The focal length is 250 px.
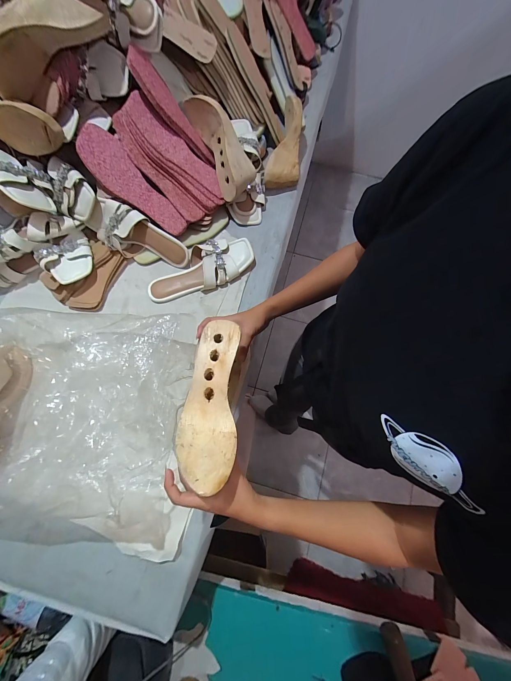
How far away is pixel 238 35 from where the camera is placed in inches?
20.89

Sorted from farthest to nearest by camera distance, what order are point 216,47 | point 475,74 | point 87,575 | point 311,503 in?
point 475,74
point 216,47
point 87,575
point 311,503

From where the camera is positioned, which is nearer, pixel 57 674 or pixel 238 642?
pixel 57 674

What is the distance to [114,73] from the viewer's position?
47.6 centimetres

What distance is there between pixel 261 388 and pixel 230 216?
845mm

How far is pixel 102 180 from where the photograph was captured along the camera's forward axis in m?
0.51

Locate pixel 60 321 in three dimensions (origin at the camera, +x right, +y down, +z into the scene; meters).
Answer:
(-0.352, -0.034, 0.459)

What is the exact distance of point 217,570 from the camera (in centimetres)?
85.0

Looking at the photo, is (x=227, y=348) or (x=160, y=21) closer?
(x=227, y=348)

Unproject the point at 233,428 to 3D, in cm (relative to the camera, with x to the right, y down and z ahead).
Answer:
(-3.0, 12.3, 35.6)

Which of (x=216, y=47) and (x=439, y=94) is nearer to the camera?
(x=216, y=47)

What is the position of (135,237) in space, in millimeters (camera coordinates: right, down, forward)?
(-262, -225, 555)

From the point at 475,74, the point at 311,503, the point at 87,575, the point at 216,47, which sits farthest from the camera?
the point at 475,74

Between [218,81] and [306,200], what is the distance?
1147mm

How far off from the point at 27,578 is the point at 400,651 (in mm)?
664

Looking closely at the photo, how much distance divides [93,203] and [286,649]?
973mm

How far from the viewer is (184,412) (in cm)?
35.9

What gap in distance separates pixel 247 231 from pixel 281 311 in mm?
261

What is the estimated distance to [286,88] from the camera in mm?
687

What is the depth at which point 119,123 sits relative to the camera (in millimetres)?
495

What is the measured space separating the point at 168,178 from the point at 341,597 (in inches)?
51.17

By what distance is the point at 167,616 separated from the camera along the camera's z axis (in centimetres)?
39.8

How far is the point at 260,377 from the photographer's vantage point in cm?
126.9
